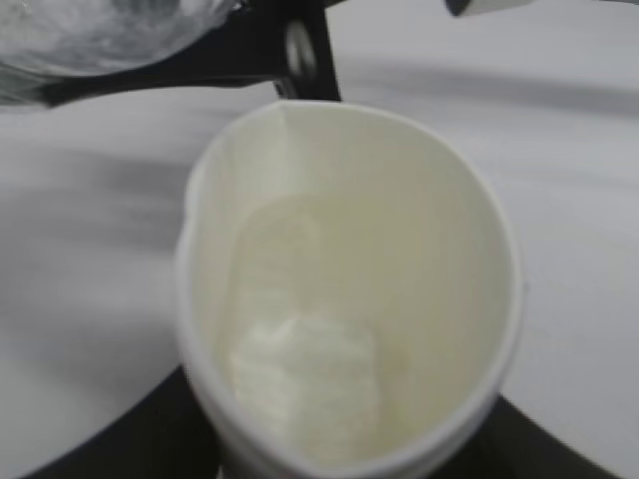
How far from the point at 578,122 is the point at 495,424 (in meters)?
0.316

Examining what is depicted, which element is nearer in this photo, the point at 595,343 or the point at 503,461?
the point at 503,461

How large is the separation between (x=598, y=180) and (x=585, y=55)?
0.208 meters

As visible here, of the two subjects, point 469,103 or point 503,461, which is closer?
point 503,461

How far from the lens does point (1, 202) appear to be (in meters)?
0.249

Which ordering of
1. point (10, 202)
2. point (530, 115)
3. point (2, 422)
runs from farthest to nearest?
1. point (530, 115)
2. point (10, 202)
3. point (2, 422)

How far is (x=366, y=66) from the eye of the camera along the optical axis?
16.01 inches

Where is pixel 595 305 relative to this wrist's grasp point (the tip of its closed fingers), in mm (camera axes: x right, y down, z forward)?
(116, 4, 91)

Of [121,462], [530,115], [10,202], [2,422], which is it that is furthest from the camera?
[530,115]

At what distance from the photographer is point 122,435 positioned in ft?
0.247

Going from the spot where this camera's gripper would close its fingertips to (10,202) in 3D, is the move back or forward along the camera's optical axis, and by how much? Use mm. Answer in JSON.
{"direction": "forward", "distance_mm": 129}

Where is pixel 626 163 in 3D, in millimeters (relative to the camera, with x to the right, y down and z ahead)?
(187, -37, 301)

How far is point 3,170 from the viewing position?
26.9 centimetres

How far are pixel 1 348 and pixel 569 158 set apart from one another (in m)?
0.310

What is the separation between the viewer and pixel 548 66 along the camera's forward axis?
415 millimetres

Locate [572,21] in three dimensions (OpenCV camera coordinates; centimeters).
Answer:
(26.0, -20.7, 50.9)

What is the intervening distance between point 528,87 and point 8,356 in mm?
374

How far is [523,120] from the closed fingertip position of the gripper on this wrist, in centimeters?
28.1

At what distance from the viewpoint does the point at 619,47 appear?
1.494 feet

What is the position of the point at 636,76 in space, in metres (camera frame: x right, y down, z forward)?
(0.260, -0.120, 0.406)

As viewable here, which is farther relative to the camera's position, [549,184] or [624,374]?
[549,184]

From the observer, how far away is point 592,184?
11.17 inches

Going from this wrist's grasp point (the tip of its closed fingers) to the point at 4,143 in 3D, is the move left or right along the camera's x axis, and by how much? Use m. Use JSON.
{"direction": "left", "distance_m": 0.186}

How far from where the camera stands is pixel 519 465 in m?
0.070

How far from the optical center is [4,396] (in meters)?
0.168

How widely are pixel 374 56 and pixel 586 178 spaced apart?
0.208 m

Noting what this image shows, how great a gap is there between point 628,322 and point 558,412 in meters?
0.060
